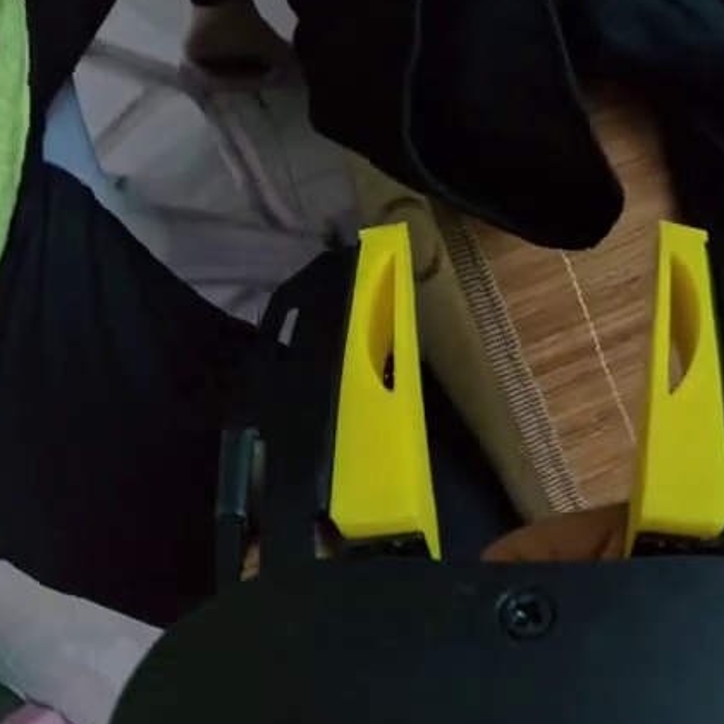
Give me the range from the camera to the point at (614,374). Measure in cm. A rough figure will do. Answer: 27 cm.
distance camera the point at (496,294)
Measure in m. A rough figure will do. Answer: 0.28 m.
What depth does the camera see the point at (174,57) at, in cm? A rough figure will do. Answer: 74 cm.
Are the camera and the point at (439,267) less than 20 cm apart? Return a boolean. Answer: False
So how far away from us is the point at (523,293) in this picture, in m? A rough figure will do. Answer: 0.28 m.
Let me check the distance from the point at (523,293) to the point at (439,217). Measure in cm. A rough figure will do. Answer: 7 cm.
